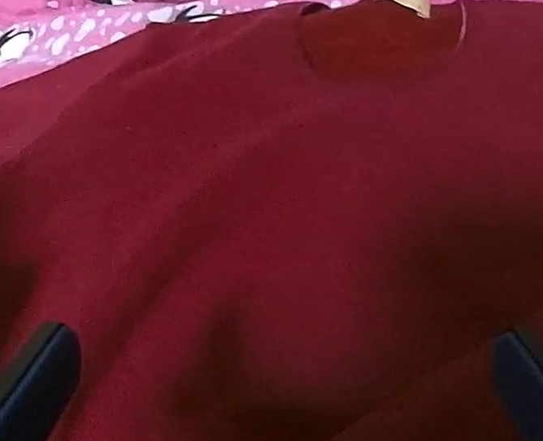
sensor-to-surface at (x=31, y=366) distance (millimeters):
91
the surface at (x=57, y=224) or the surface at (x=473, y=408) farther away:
surface at (x=57, y=224)
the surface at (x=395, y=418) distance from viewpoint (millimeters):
134
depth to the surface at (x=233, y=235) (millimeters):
199
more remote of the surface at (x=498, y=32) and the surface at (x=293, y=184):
surface at (x=498, y=32)
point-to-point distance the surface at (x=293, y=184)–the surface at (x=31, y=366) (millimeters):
141
